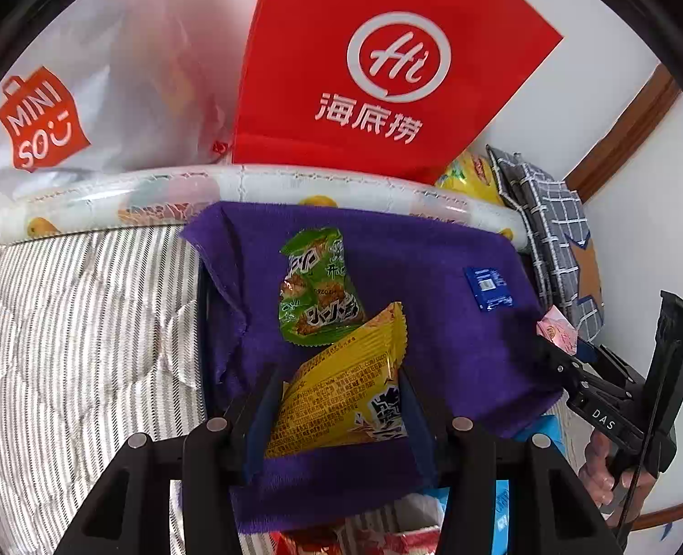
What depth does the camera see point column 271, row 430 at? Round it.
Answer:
I'd estimate 0.09 metres.
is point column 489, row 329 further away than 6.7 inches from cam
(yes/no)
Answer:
yes
